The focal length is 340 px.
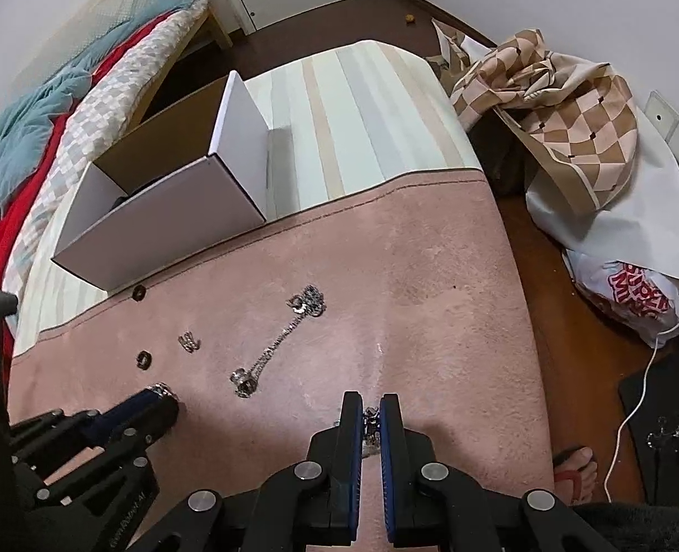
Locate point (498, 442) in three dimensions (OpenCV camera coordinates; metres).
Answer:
(0.074, 0.077, 0.134)

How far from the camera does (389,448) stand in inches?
3.31

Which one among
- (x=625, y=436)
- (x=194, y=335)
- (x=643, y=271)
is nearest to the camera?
(x=194, y=335)

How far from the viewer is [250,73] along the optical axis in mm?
1422

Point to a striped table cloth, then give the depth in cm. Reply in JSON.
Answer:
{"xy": [360, 121], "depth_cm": 26.3}

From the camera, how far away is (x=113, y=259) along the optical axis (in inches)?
9.12

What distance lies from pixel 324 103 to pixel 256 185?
0.389 feet

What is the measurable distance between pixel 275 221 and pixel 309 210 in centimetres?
2.5

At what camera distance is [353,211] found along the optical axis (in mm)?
219

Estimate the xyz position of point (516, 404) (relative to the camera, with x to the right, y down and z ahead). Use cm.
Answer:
(8.4, 6.0, 14.0)

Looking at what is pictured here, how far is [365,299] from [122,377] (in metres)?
0.196

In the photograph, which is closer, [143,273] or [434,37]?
[143,273]

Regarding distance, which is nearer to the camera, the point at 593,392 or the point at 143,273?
the point at 143,273

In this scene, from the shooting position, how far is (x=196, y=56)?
72.73 inches

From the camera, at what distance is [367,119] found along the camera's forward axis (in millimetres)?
262

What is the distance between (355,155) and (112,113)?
0.724m

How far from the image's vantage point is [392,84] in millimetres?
275

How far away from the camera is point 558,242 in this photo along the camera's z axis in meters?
0.581
